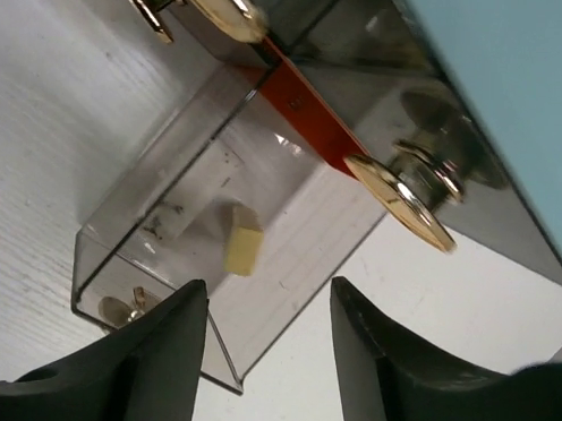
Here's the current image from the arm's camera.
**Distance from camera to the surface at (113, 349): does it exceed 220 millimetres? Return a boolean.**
False

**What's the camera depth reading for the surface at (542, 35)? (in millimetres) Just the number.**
83

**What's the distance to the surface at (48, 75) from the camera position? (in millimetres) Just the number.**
180

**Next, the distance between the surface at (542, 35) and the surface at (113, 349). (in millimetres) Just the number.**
101

